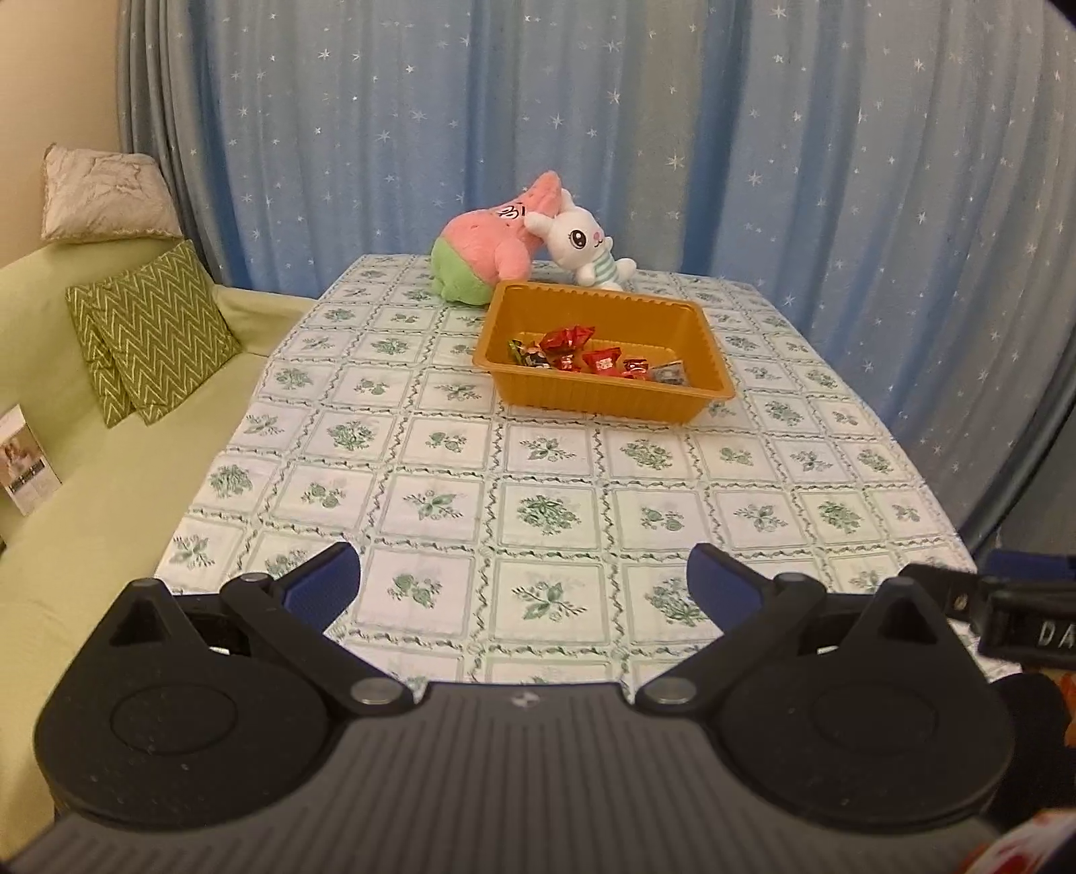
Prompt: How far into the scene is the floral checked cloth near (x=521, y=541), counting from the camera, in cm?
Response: Approximately 39.9 cm.

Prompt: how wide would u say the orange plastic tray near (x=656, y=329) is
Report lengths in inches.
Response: Approximately 10.7 in.

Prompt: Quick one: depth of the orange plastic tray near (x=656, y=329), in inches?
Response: Approximately 25.4 in.

